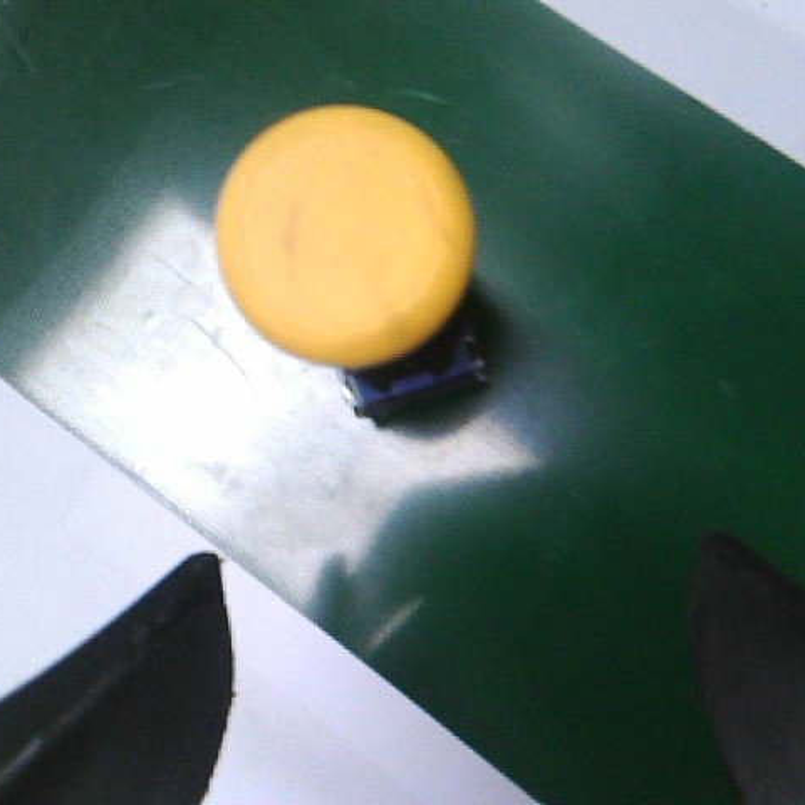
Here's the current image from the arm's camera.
Is the gap between the fingertips and the large yellow button smaller than 20 mm? Return a boolean.
Answer:
False
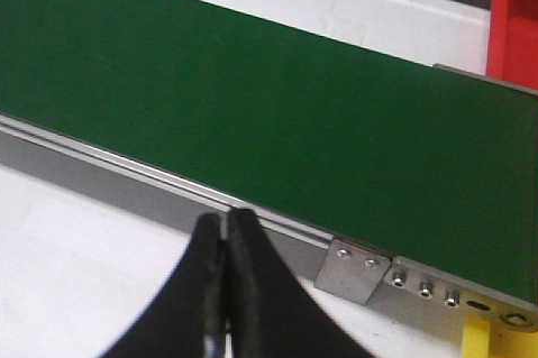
Is the gap between the fingertips and the green conveyor belt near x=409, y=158 smaller than 100 mm? Return a boolean.
Answer:
False
